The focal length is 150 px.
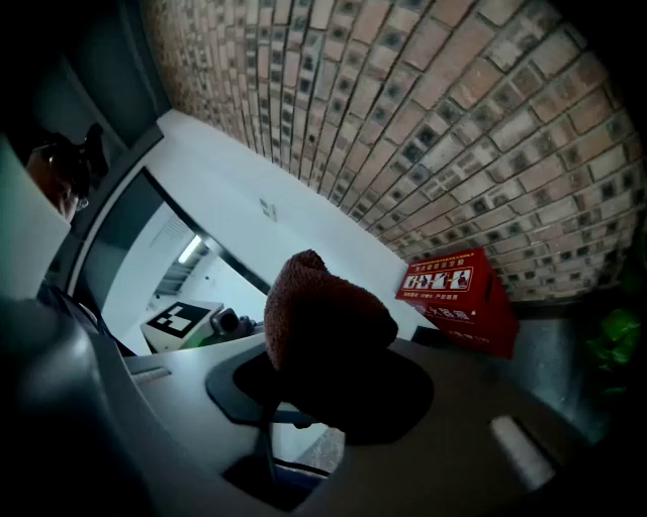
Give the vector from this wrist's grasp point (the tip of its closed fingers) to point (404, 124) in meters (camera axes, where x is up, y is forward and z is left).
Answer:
(0.380, 0.174, -0.208)

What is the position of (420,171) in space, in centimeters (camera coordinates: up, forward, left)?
(24.1, 35.5, -27.3)

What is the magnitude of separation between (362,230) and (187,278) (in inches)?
148.53

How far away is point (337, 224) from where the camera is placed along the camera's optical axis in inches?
28.99

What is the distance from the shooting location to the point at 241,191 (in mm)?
754

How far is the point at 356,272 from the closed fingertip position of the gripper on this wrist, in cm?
65.1

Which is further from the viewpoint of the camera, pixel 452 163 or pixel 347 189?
pixel 347 189

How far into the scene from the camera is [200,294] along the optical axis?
8.759ft

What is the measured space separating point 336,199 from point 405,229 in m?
0.34

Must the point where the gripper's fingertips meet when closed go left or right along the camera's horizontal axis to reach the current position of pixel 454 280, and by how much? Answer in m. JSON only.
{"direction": "right", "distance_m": 0.420}

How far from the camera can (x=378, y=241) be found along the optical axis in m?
0.75

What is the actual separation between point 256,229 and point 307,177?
0.39 meters

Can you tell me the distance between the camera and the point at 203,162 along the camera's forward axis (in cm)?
71.7

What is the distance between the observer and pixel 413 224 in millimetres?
526

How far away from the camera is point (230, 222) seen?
2.543 ft

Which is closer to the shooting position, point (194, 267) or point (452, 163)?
point (452, 163)

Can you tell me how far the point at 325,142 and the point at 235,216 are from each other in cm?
62.2

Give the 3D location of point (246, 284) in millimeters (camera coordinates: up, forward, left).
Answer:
(-561, 2820, 1542)

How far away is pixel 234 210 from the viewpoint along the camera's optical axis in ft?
2.56

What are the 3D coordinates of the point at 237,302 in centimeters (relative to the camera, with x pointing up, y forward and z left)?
(-92.7, 274.0, 172.8)

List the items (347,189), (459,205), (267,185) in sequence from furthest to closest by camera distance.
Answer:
1. (267,185)
2. (347,189)
3. (459,205)

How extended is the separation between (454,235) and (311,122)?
0.63 m

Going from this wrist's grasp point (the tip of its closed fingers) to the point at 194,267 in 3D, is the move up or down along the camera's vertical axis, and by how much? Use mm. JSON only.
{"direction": "down", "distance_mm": 185}

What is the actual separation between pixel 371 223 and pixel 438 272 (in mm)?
350

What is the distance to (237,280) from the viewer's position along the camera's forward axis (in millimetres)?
2811

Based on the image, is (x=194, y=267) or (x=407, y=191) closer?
(x=407, y=191)

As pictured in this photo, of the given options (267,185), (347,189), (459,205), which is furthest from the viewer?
(267,185)
